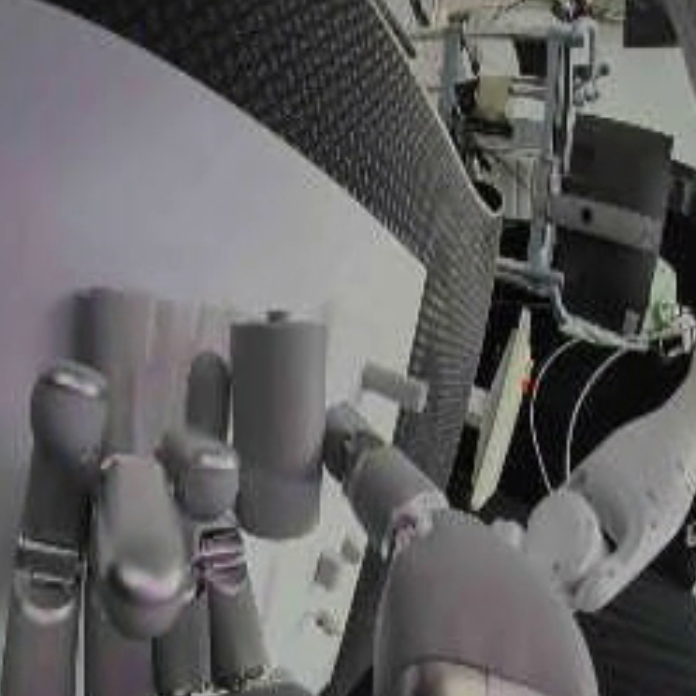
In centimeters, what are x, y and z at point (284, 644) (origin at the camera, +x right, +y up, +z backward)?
(-4.4, -18.1, -24.6)

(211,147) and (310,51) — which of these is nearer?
(211,147)

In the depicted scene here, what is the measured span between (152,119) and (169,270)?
1.70 inches

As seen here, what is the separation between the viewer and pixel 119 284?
4.23 inches

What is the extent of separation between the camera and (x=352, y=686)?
46.3 cm

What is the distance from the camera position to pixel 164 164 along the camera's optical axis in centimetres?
11.7

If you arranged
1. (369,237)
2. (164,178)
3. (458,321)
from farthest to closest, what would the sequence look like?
1. (458,321)
2. (369,237)
3. (164,178)

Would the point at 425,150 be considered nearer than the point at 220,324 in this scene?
No

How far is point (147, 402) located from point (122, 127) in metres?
0.073

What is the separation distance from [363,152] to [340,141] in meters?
0.026

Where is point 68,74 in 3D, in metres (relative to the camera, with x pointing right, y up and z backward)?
(-0.075, 0.071, -0.083)

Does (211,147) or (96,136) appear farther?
(211,147)

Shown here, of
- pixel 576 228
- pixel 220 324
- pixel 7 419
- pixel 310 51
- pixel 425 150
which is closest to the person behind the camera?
pixel 7 419

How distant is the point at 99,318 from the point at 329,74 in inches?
6.32

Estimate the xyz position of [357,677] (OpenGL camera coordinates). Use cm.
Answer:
(3.1, -39.1, -47.4)

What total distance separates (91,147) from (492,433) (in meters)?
1.356

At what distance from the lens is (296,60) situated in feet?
0.555

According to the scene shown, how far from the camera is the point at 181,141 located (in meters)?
0.121

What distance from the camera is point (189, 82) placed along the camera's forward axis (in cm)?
12.1

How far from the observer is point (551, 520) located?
1.124 feet

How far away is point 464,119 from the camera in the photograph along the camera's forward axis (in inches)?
47.10

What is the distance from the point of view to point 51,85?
8.0cm

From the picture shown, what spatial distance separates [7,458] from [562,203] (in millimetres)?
1333
